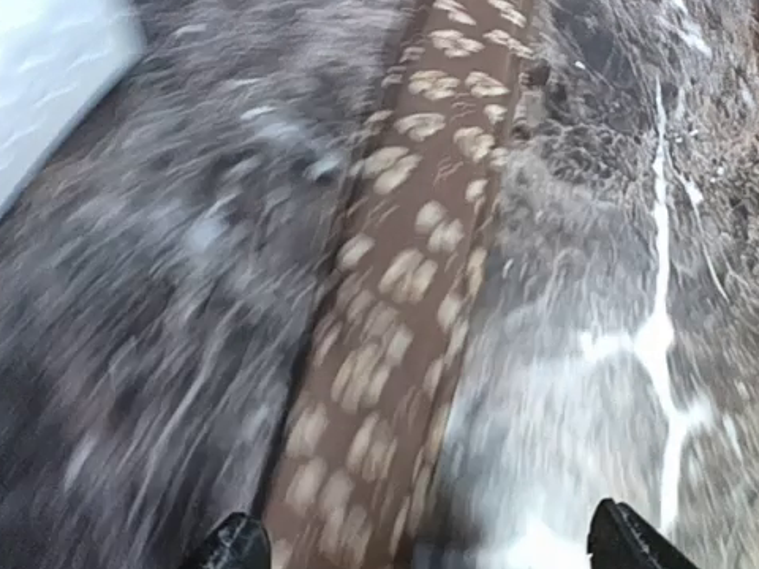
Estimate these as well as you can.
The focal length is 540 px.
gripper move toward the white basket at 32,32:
9.8 centimetres to the left, 9.5 centimetres up, 5.3 centimetres forward
